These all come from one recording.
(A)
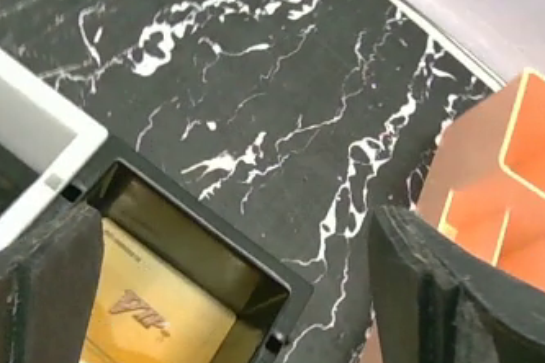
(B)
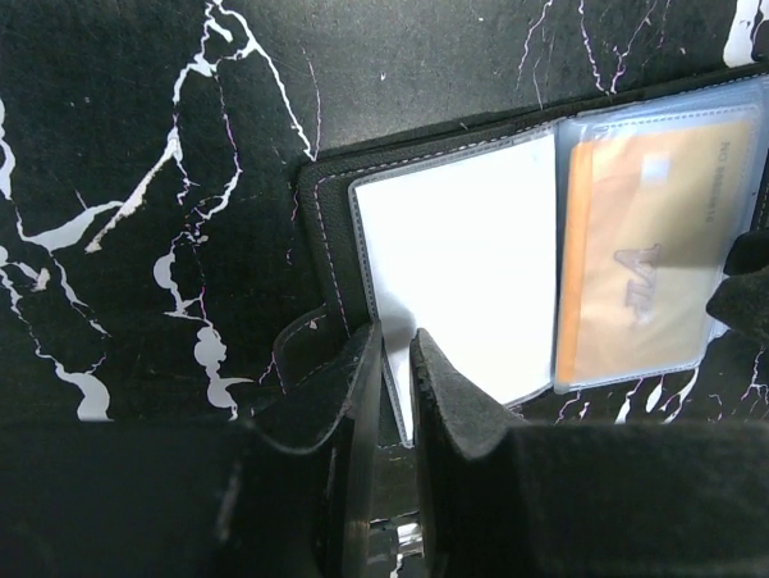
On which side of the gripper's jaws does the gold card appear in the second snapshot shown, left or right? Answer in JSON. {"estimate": "right"}
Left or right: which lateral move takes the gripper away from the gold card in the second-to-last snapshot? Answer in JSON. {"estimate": "right"}
